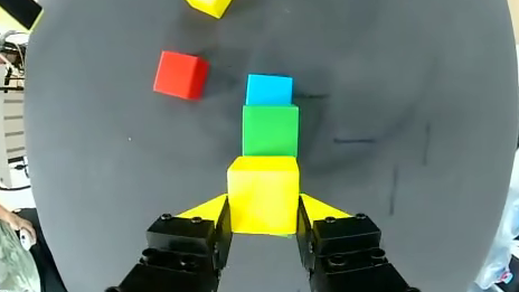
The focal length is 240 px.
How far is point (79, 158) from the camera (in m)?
0.19
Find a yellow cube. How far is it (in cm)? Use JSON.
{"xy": [263, 184], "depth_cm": 9.7}
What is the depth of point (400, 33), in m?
0.18
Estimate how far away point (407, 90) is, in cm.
18.1
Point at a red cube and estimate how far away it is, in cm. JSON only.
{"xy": [181, 75], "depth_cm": 15.8}
